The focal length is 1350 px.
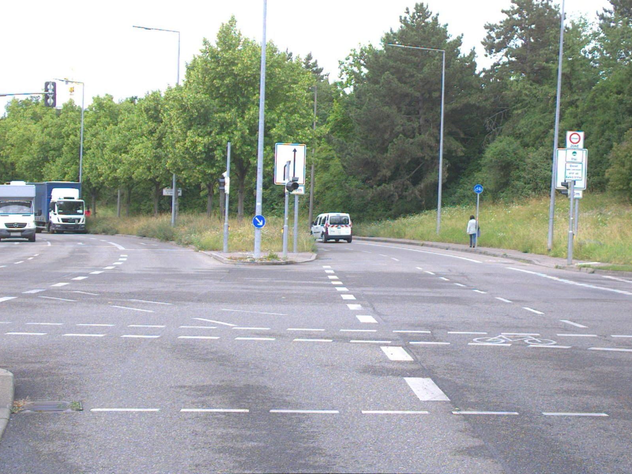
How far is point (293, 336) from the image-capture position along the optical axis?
1681cm

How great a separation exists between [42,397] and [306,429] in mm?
2668

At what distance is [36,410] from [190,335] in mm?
6293

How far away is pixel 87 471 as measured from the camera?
790cm

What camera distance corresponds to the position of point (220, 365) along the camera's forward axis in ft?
43.7

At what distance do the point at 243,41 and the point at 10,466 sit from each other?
182 ft

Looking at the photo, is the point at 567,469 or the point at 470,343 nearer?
the point at 567,469

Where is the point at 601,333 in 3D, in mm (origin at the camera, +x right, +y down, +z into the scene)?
(3808, 1285, 18040)

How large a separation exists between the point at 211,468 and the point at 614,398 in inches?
182

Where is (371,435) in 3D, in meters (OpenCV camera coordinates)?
(0.38, 1.36, 9.35)

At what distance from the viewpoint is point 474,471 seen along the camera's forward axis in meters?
8.16

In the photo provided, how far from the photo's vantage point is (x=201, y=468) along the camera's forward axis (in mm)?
8083

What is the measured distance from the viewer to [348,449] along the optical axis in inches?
347

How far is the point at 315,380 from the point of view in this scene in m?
12.3

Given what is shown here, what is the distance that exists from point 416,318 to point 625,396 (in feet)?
29.3

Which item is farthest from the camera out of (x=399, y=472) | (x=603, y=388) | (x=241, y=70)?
(x=241, y=70)

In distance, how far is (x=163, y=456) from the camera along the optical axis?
27.7 ft

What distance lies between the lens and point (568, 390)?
39.2ft

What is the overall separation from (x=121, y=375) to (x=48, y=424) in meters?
2.63

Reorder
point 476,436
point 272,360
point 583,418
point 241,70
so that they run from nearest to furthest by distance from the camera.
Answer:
point 476,436 → point 583,418 → point 272,360 → point 241,70

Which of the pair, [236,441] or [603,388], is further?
[603,388]

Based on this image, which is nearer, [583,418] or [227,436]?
[227,436]

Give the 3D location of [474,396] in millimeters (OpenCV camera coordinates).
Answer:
(1335, 1338, 11402)
